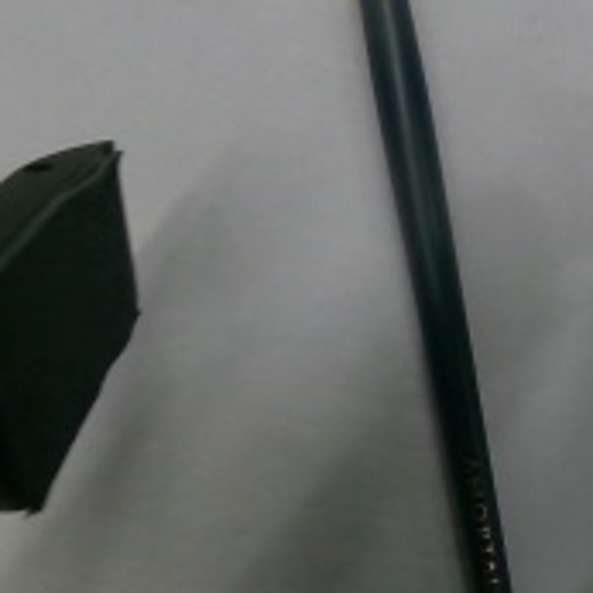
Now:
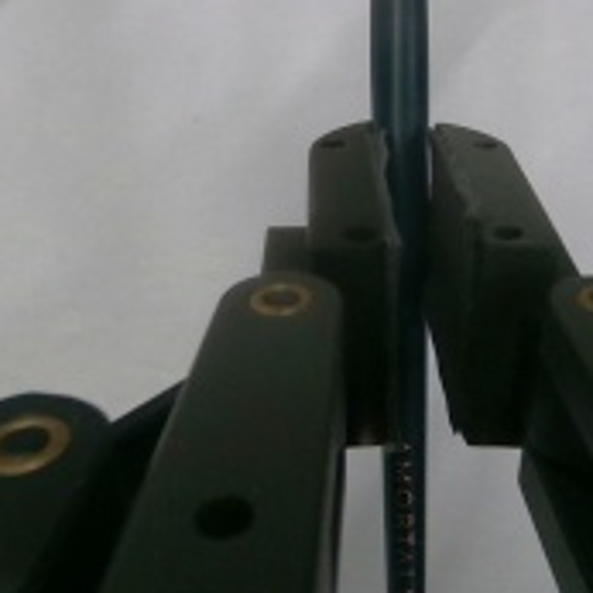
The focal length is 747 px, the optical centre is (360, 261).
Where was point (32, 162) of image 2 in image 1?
[124, 113]
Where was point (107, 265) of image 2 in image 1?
[227, 265]
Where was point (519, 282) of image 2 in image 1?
on the gripper
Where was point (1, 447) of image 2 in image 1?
on the gripper
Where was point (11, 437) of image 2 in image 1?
on the gripper
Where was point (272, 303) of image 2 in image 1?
on the gripper
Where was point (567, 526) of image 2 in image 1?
on the gripper
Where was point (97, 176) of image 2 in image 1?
[212, 137]
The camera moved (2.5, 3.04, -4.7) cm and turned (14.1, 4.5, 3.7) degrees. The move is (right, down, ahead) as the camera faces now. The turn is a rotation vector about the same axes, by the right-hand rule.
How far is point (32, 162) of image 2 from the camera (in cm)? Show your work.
Same point in image 1: (124, 113)
Lens distortion: small
Without the rotation = (124, 113) rotated by (-14.1, -4.5, -3.7) degrees = (58, 315)
Shift in y = 315 - 162 = 153 px
Pixels from centre = 315 - 261 = 54 px
Depth = (focal length · move down - pixels from centre · move ahead) / shift = (747 · 3.04 - 54 · (-4.7)) / 153 = (2270.88 - (-253.8)) / 153 = 2524.68 / 153 = 16.5 cm
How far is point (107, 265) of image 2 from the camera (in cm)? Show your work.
Same point in image 1: (227, 265)
Lens distortion: small
Without the rotation = (227, 265) rotated by (-14.1, -4.5, -3.7) degrees = (166, 466)
Shift in y = 466 - 265 = 201 px
Pixels from centre = 466 - 261 = 205 px
Depth = (focal length · move down - pixels from centre · move ahead) / shift = (747 · 3.04 - 205 · (-4.7)) / 201 = (2270.88 - (-963.5)) / 201 = 3234.38 / 201 = 16.1 cm
